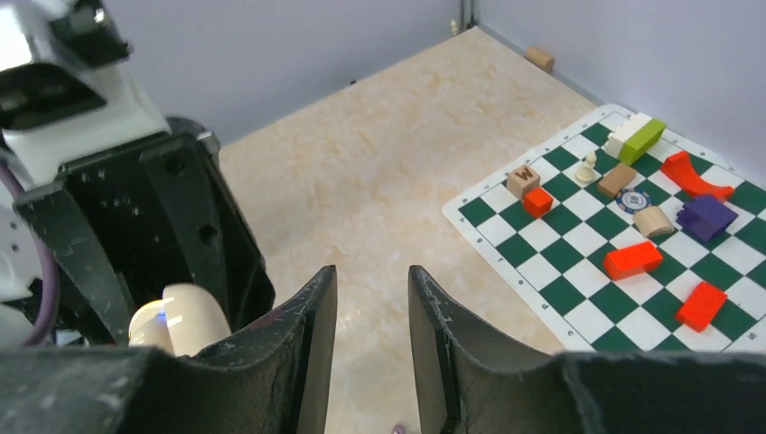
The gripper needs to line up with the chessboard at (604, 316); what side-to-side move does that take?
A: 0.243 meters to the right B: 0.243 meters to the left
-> A
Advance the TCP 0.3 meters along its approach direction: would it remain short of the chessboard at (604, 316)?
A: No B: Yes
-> A
